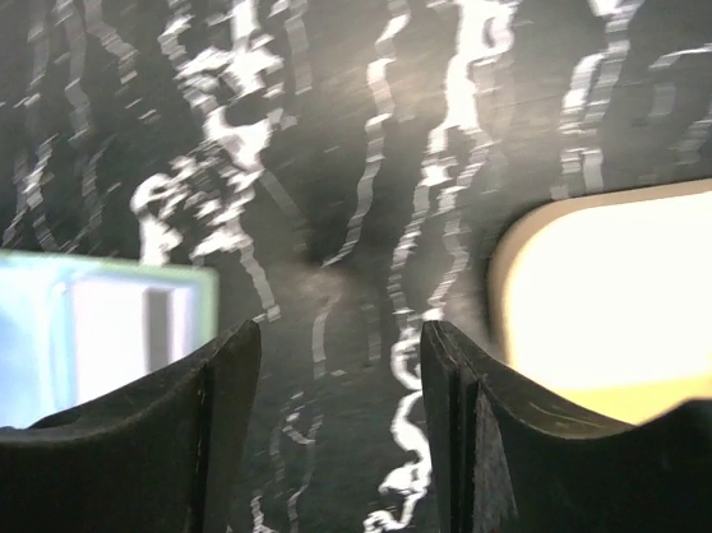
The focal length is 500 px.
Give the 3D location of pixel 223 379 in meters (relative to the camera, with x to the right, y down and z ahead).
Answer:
(-0.028, 0.024, 0.108)

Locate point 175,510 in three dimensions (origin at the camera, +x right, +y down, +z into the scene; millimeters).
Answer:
(-29, 39, 80)

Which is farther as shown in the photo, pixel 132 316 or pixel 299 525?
pixel 299 525

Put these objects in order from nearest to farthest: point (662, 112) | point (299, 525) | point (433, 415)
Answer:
point (433, 415), point (662, 112), point (299, 525)

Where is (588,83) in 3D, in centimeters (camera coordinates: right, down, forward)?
(10.5, -8.2, 22.2)

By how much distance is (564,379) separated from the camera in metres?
0.249

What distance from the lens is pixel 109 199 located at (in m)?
0.244

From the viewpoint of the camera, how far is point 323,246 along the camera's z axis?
0.245 m

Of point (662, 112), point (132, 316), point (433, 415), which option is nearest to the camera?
point (433, 415)

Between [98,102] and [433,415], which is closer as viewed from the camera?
[433,415]

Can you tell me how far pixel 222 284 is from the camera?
0.826 feet

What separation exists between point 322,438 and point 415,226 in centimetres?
12.5

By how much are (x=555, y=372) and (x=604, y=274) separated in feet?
0.178

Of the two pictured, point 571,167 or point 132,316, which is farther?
point 132,316

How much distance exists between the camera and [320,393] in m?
0.264

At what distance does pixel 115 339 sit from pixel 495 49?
0.229 metres

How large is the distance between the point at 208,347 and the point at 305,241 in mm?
132

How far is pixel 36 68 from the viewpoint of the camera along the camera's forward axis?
231 mm

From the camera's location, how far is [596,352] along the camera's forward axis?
0.807ft

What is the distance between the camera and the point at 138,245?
249mm

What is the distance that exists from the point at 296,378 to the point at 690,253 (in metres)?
0.203

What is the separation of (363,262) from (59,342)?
16.0cm

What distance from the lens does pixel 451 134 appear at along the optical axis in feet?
0.756
